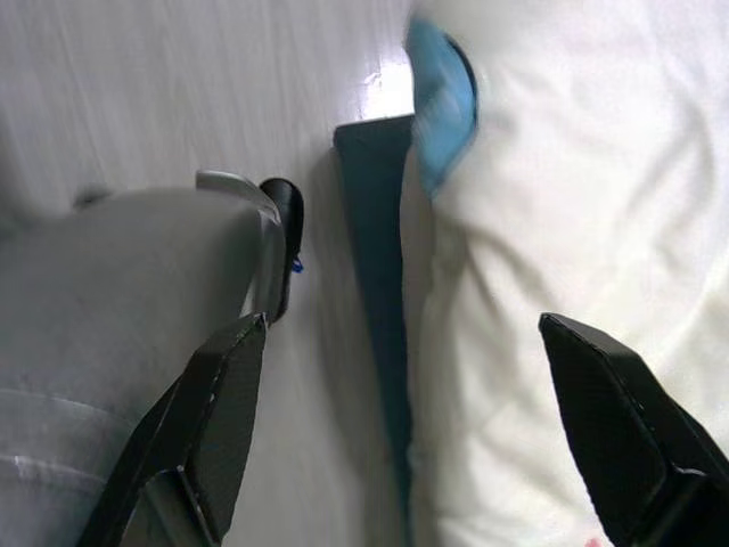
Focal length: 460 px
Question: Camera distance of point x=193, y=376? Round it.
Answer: 8 cm.

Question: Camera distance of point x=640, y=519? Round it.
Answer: 7 cm.

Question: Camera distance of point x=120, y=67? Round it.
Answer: 59 cm.

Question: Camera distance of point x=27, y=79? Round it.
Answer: 58 cm.

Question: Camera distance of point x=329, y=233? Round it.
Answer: 65 cm.

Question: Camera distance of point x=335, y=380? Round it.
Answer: 69 cm.

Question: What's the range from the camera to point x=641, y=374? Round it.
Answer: 8 cm.

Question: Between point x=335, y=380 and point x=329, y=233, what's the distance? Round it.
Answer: 22 cm.

